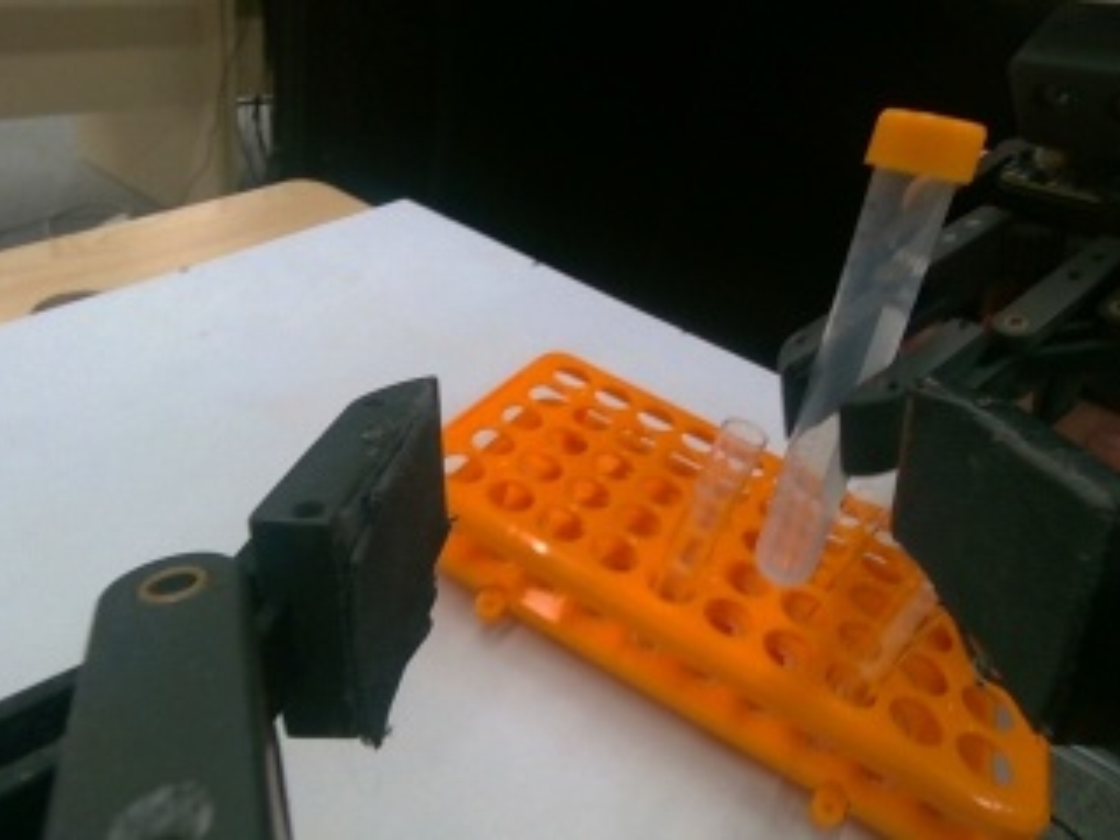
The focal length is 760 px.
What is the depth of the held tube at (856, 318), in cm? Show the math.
True size ~ 11.0 cm
Edges: (758, 564), (938, 116)
Size in pixels = sqrt((938 - 758)**2 + (564 - 116)**2) = 483 px
Distance = focal length * true size / size in pixels = 760 * 11.0 / 483 = 17.3 cm
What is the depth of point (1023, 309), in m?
0.174
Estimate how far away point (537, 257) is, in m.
1.313
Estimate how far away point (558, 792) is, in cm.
24.9
